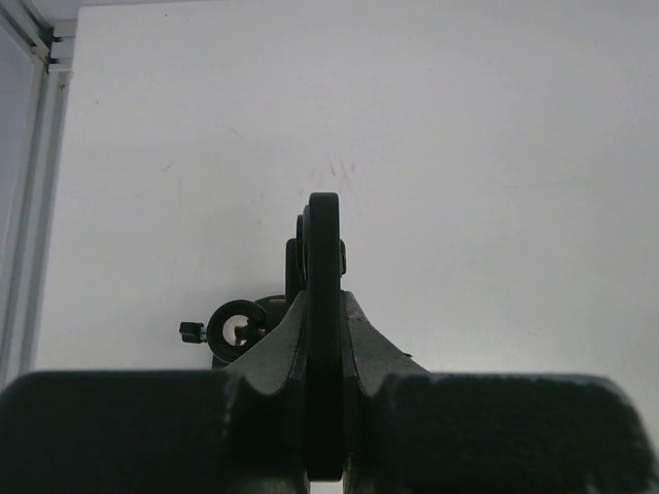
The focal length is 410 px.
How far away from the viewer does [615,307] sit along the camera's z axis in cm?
35.2

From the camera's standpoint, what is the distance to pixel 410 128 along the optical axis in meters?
0.402

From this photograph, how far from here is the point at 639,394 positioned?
0.331 meters

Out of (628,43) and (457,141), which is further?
(628,43)

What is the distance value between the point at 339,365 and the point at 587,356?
0.333 metres

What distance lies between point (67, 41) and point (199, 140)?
0.711ft

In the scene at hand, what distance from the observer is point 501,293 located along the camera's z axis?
1.163 ft

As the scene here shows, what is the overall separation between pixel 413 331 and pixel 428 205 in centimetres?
11.9

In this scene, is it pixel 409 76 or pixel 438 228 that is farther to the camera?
pixel 409 76

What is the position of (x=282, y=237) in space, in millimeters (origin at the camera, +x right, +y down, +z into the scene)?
(-44, -15, 366)

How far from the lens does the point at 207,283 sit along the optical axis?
354mm

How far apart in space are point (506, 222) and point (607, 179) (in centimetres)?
11.6

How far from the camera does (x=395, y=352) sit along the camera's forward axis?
8.9cm

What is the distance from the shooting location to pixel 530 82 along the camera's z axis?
1.380 feet

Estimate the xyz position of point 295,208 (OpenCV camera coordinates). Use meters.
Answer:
(-0.034, -0.042, 0.375)

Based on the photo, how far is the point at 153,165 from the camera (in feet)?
1.270

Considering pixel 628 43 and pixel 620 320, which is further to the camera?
pixel 628 43

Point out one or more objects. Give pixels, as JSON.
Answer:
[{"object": "small ring", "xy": [238, 329]}, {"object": "tiny knob", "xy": [187, 331]}]
